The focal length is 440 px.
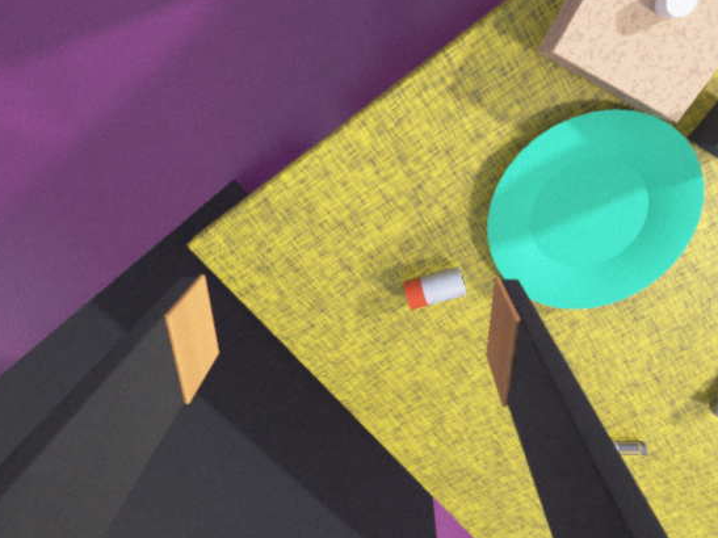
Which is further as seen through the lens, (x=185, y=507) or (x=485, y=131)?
(x=185, y=507)

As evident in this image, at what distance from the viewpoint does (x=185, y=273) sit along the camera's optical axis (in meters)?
0.718

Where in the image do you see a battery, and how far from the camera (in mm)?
(435, 288), 376 mm

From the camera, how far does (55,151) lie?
103.4 centimetres

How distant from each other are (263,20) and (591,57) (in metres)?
0.781

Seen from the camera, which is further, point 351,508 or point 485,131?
point 351,508

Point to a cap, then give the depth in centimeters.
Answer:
(676, 0), 25.0 centimeters

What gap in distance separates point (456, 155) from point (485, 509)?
43.1 centimetres

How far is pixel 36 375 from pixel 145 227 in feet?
2.337

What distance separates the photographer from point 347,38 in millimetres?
885

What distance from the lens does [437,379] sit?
17.76 inches

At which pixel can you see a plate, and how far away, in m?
(596, 209), 0.356 m

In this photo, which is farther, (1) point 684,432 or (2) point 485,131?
(1) point 684,432

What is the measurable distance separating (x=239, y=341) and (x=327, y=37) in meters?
0.619

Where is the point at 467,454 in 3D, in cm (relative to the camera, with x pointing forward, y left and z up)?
(49.6, -12.2, -20.7)

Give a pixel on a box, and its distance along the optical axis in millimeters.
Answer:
(642, 41), 272 millimeters

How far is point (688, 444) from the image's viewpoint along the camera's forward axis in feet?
1.544

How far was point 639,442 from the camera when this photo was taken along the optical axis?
1.526 ft

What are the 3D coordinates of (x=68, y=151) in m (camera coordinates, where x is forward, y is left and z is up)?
(1.032, 0.653, 0.268)

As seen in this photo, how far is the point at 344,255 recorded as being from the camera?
0.394m

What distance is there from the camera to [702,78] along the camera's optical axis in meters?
0.279
